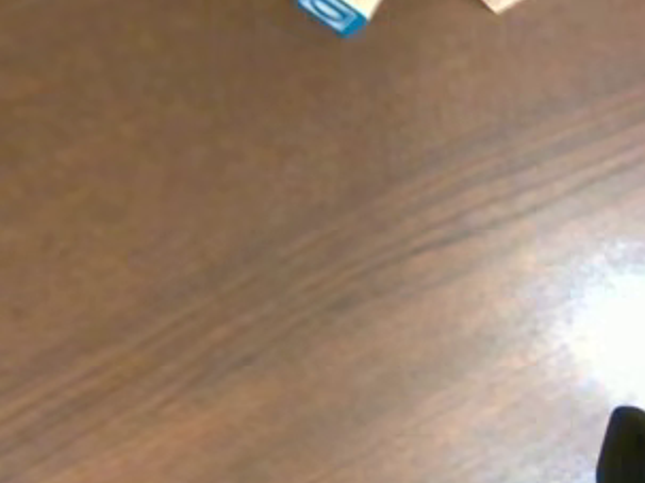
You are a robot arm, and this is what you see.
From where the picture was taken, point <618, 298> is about 36.7 cm away.
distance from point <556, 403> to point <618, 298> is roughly 6.3 cm
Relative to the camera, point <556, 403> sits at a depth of 35.5 cm.
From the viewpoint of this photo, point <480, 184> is 34.3 cm away.
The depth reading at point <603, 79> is 36.5 cm.
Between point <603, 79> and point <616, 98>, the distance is 1.2 cm.
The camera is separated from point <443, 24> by 33.8 cm.
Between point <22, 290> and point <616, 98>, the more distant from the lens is point <616, 98>.
